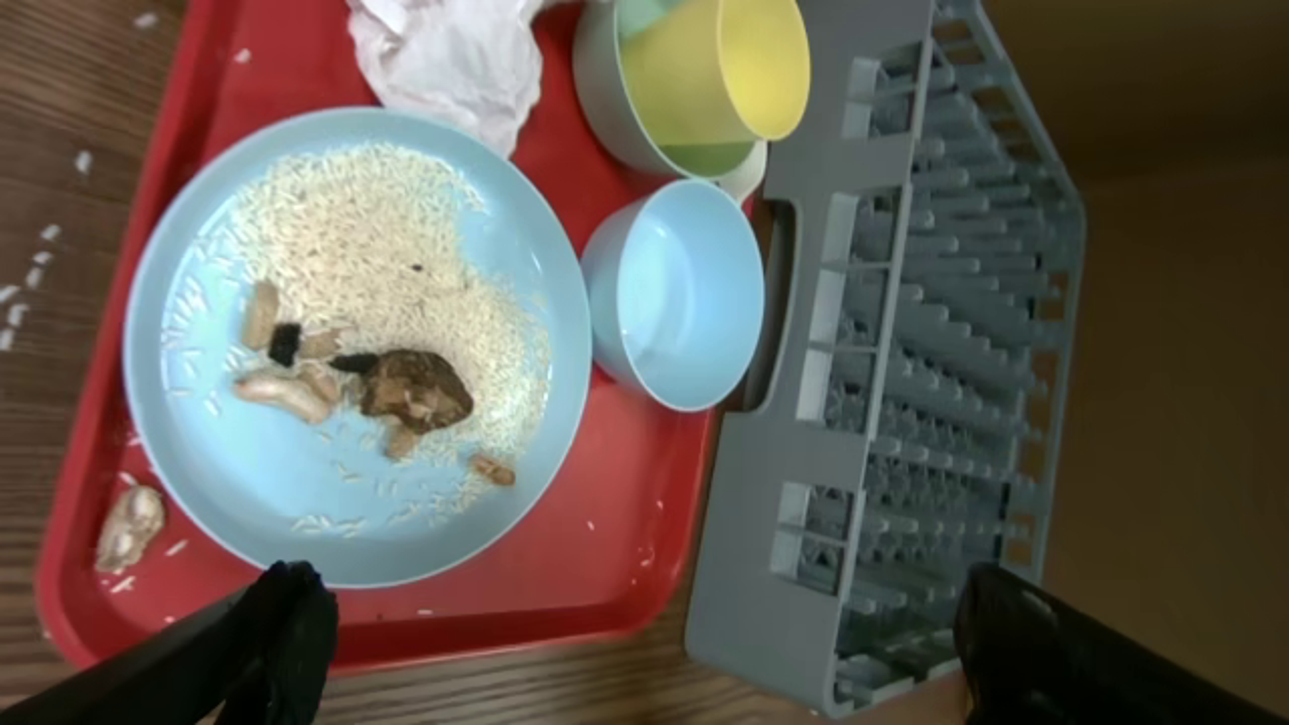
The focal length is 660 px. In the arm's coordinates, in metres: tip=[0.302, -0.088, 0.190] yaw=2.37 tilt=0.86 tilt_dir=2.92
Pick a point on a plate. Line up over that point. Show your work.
Plate: at (248, 466)
Spot straight below the gripper: (258, 434)
Gap right in the picture ≈ -0.004 m
Gap up in the picture ≈ -0.012 m
Picture right, in the arm's axes = (cos(yaw), sin(yaw)) = (cos(2.37), sin(2.37)) = (-0.717, 0.697)
Picture up, in the arm's axes = (-sin(yaw), cos(yaw)) = (-0.697, -0.717)
Move = gap right × picture right + gap up × picture up = -0.004 × (-0.717, 0.697) + (-0.012) × (-0.697, -0.717) = (0.011, 0.006) m
New position = tip + move = (0.302, -0.088) + (0.011, 0.006) = (0.313, -0.082) m
Distance to move = √(0.011² + 0.006²) = 0.013 m
Lined up to begin with (within 0.02 m)? 0.013 < 0.02, so yes
